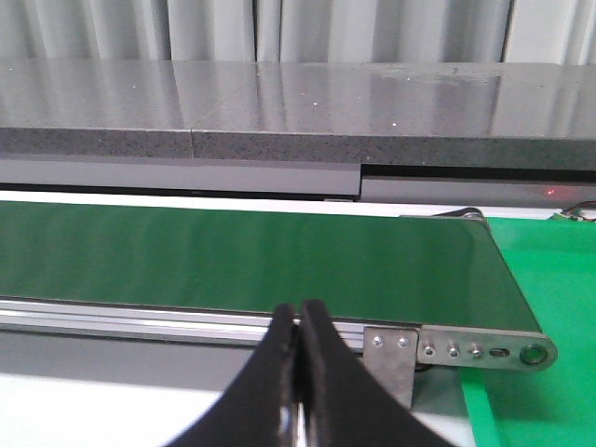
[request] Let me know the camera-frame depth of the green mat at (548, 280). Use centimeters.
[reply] Around 45 centimetres.
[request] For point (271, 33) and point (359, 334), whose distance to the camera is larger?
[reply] Point (271, 33).
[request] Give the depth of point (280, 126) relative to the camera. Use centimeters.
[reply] Around 61 centimetres.
